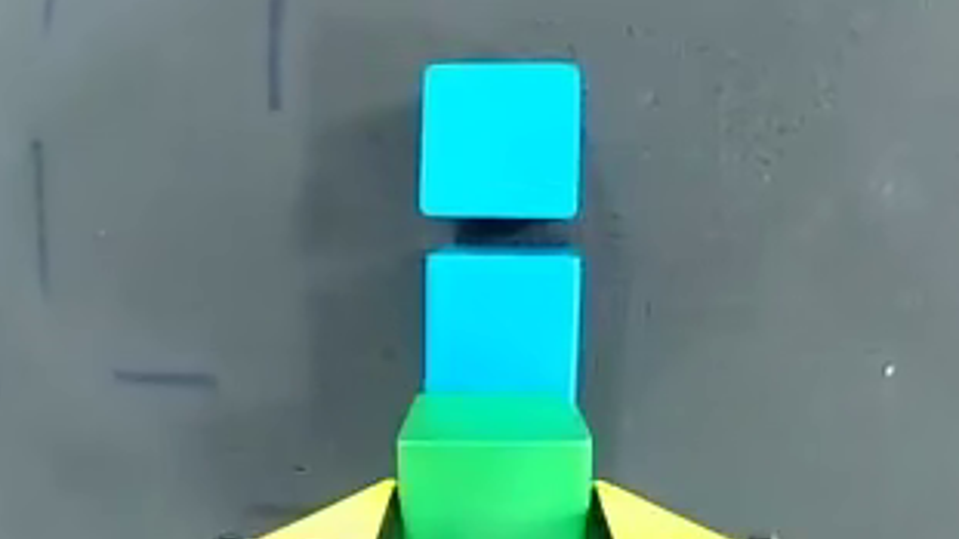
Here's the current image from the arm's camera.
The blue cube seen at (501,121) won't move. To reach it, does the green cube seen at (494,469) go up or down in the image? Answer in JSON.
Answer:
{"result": "up"}
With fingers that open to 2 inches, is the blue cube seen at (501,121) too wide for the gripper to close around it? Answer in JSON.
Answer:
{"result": false}
